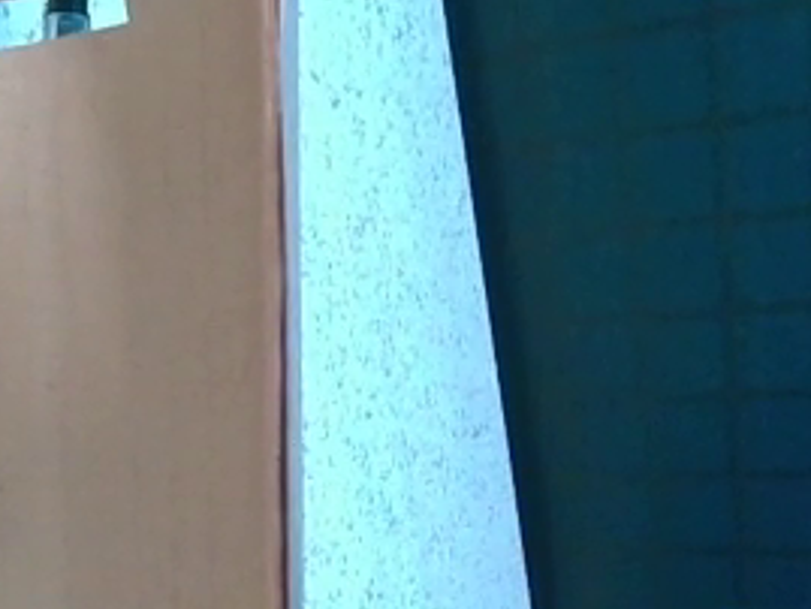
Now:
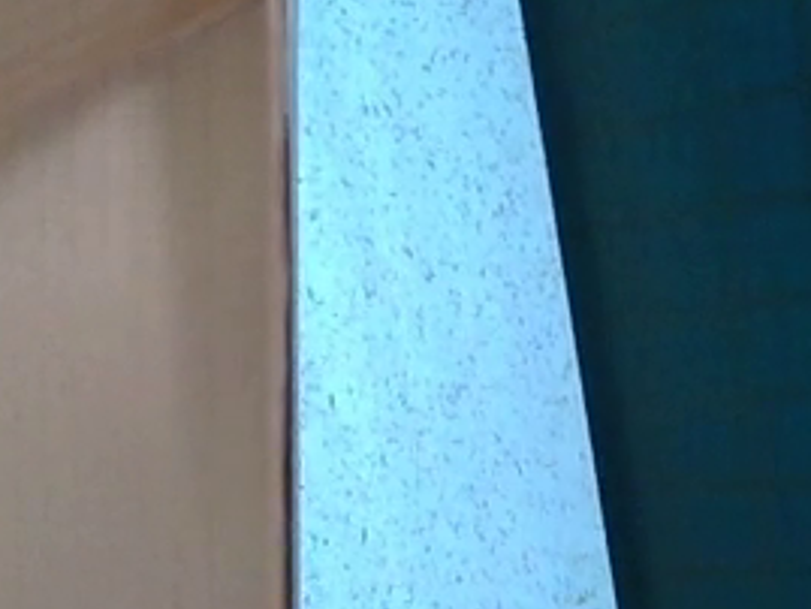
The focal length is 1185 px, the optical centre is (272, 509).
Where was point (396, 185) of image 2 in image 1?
[301, 4]
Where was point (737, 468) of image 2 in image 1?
[623, 300]
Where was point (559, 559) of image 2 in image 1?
[456, 393]
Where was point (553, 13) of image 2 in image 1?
out of view
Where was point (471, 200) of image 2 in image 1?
[372, 22]
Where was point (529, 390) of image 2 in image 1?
[427, 223]
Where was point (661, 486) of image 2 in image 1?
[550, 319]
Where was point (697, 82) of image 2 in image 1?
out of view
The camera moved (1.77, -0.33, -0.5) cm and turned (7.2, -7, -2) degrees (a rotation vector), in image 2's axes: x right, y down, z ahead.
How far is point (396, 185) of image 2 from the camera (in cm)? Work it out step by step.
In image 1: (301, 4)
Lens distortion: small
With the camera's turn undone = (301, 4) rotated by (-7.2, 7, 2) degrees = (457, 171)
Disparity in x = 457 - 396 = 61 px
Pixels from centre = 457 - 272 = 185 px
Depth = (focal length * move right - pixels from centre * move ahead) / disparity = (1185 * 1.77 - 185 * (-0.5)) / 61 = (2097.45 - (-92.5)) / 61 = 2189.95 / 61 = 35.9 cm
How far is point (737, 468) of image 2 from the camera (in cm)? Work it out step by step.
In image 1: (623, 300)
Lens distortion: small
With the camera's turn undone = (623, 300) rotated by (-7.2, 7, 2) degrees = (786, 460)
Disparity in x = 786 - 737 = 49 px
Pixels from centre = 786 - 272 = 514 px
Depth = (focal length * move right - pixels from centre * move ahead) / disparity = (1185 * 1.77 - 514 * (-0.5)) / 49 = (2097.45 - (-257)) / 49 = 2354.45 / 49 = 48.0 cm
